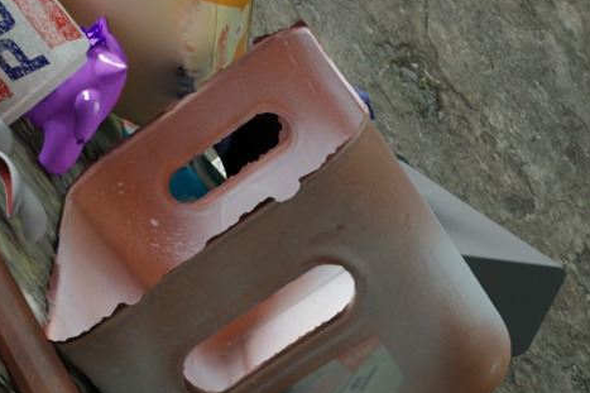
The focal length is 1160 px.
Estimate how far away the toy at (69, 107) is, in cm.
71.8
